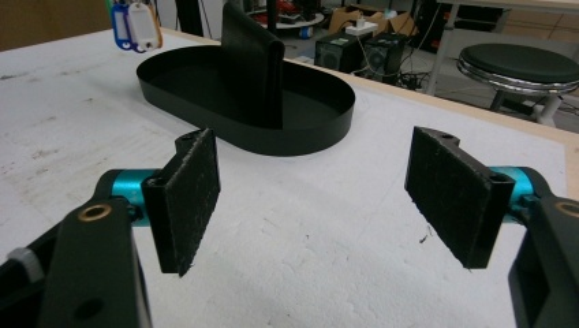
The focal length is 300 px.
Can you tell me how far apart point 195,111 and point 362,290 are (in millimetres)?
230

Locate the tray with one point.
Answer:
(307, 129)

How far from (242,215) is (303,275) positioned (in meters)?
0.07

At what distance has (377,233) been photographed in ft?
0.70

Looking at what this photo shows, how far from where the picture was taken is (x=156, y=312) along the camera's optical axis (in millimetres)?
166

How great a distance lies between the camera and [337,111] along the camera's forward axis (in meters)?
0.35

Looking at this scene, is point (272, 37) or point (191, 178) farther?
point (272, 37)

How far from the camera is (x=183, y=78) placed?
427mm

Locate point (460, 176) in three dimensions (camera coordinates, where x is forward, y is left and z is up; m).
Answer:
(0.083, -0.048, -0.004)

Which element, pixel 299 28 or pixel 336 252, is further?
pixel 299 28

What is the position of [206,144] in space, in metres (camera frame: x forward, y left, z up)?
(0.105, 0.029, 0.007)

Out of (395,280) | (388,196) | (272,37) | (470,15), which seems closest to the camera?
(395,280)

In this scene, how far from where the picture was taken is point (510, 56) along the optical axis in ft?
2.92

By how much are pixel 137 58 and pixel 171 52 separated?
11.3 cm

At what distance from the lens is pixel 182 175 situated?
0.275 ft

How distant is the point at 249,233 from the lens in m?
0.21

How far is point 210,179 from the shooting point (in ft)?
0.35

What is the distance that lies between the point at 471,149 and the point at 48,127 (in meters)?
0.45
